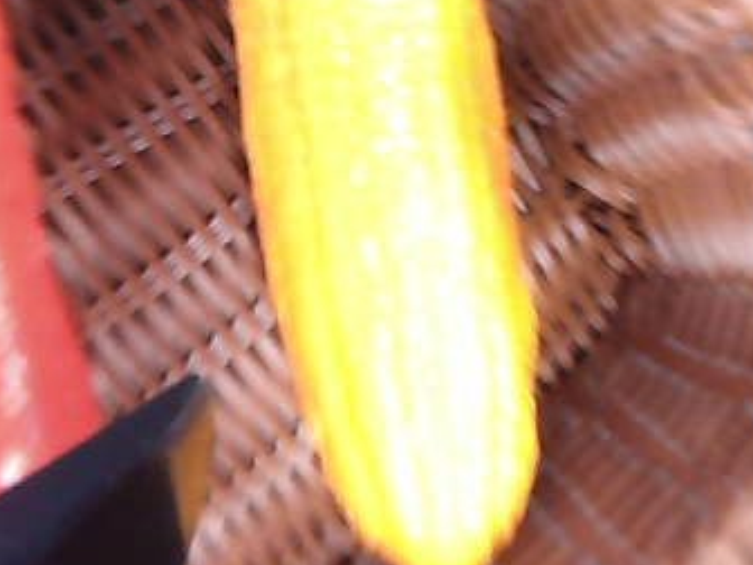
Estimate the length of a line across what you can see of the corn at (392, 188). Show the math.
Real size ≈ 4.3 cm
Endpoints: (256, 210), (508, 170)
Apparent size = sqrt((508 - 256)^2 + (210 - 170)^2) = 255 px
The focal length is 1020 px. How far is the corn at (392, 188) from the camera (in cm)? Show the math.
Depth = focal length * real size / apparent size = 1020 * 4.3 / 255 = 17.2 cm
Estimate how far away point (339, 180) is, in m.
0.16
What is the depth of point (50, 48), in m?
0.20
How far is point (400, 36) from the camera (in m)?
0.16
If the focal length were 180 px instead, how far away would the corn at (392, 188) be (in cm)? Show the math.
Depth = focal length * real size / apparent size = 180 * 4.3 / 255 = 3.0 cm
